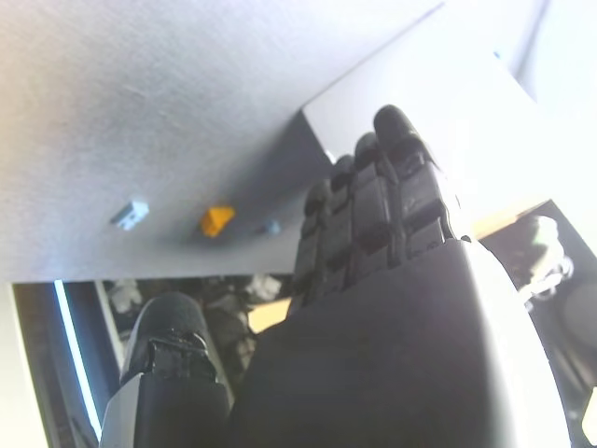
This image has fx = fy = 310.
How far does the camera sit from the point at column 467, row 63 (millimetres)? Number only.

227

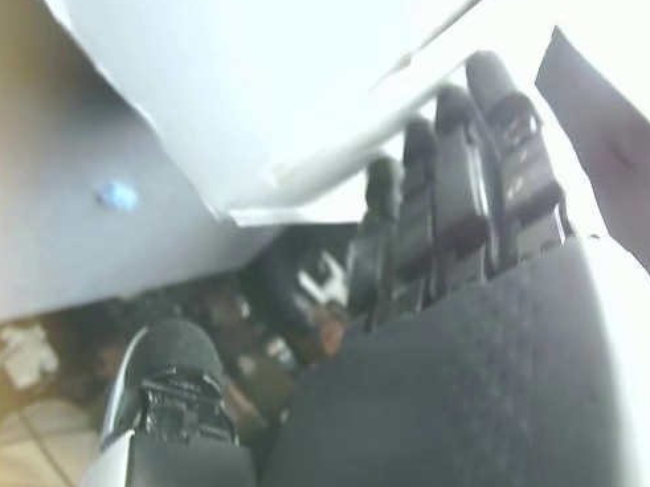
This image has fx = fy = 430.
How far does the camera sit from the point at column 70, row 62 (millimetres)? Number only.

270

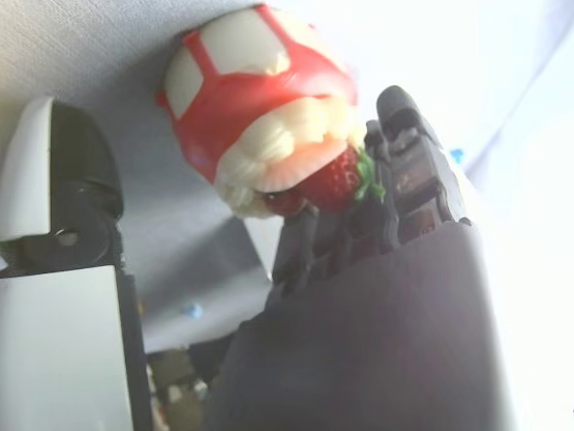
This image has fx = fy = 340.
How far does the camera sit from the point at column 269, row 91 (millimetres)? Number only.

101

